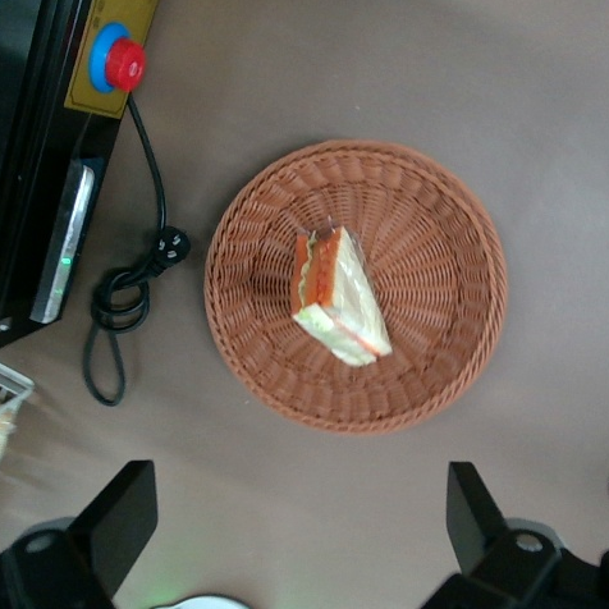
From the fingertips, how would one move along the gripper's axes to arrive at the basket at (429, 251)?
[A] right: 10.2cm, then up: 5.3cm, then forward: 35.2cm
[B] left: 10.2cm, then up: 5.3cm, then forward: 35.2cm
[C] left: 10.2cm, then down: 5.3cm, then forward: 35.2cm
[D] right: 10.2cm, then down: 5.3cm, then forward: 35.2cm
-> A
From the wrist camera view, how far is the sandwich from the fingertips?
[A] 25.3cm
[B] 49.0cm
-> A
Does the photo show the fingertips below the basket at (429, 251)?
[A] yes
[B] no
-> A
